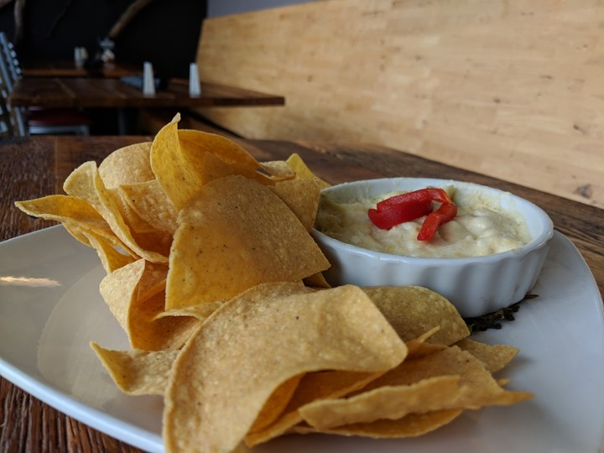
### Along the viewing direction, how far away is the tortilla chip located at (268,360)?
About 11.5 in

